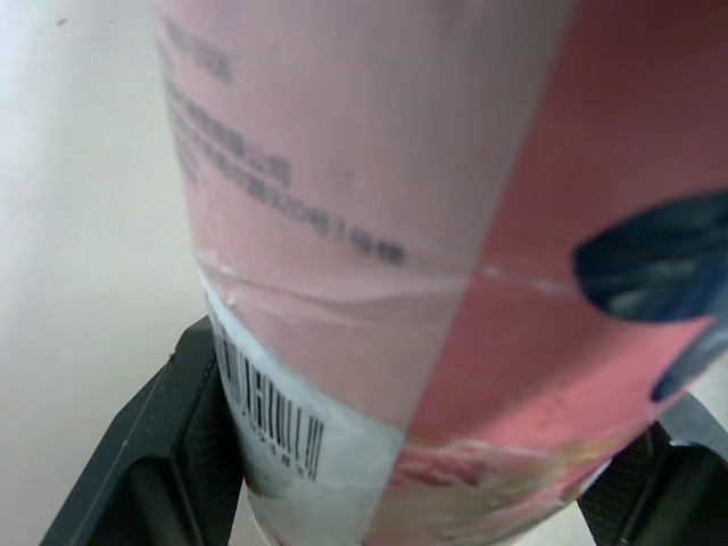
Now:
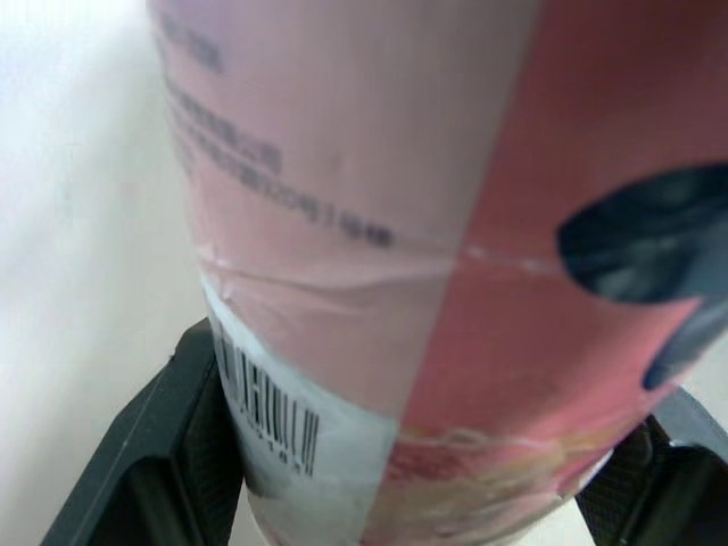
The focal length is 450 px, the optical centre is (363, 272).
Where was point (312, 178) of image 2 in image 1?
moved
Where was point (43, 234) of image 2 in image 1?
out of view
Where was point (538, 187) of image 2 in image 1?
moved
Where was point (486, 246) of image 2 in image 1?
moved
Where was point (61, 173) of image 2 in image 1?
out of view
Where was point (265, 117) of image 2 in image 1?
moved
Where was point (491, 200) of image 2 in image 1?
moved
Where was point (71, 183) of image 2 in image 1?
out of view
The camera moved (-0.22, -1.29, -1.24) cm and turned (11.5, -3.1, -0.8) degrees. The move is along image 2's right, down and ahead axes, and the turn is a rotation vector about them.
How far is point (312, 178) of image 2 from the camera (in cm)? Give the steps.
Match in image 1: it moved, so can't triangulate
Depth ≈ 4.8 cm
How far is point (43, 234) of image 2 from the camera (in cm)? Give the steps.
Match in image 1: out of view, so can't triangulate
Depth ≈ 14.1 cm
